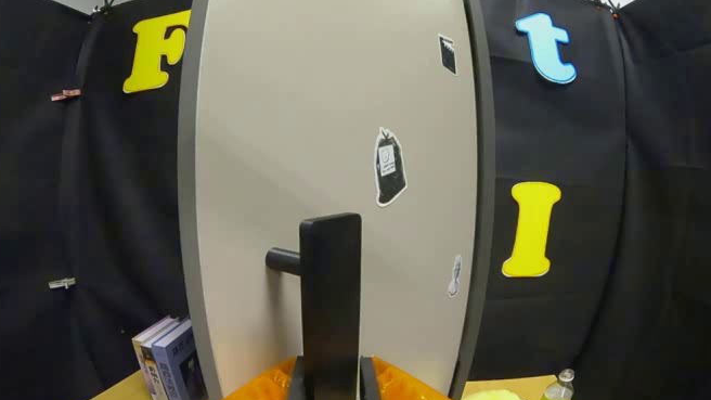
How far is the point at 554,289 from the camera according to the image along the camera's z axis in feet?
3.097

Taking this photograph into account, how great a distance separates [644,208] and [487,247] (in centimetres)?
82.6

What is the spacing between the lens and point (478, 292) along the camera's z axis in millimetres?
413

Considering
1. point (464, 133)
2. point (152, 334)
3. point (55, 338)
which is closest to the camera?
point (464, 133)

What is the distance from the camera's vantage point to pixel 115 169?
0.904m

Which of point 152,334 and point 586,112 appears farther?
point 586,112

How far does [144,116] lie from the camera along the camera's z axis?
0.913 meters

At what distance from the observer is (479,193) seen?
40.4cm

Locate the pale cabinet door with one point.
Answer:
(331, 110)

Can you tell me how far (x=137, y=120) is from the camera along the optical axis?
913 mm

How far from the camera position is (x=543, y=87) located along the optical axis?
89.0 cm

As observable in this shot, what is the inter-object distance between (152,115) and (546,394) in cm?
128.0

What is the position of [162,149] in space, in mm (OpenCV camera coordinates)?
(-558, -174, 915)

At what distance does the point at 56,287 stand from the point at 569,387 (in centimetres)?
141.9

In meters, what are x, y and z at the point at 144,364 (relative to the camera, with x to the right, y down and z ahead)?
(-0.426, 0.383, 0.556)

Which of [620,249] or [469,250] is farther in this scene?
[620,249]

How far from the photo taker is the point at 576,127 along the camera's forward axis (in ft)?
2.928

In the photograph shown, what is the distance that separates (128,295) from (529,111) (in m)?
1.376
